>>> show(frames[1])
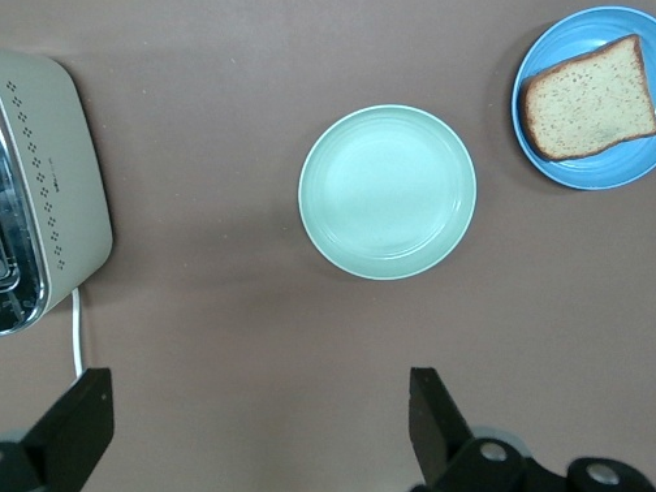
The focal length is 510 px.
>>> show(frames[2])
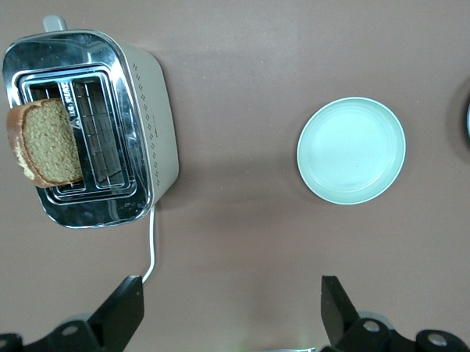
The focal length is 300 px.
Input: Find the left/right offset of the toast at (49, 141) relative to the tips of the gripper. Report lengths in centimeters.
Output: Best guess: 23.5 cm left.
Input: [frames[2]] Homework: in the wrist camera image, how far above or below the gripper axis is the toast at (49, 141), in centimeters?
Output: It's 7.6 cm up.
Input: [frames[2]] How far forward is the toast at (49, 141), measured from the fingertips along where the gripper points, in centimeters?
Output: About 20.5 cm along the axis.
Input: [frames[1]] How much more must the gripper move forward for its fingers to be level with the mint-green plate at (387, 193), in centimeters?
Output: About 42.3 cm along the axis.
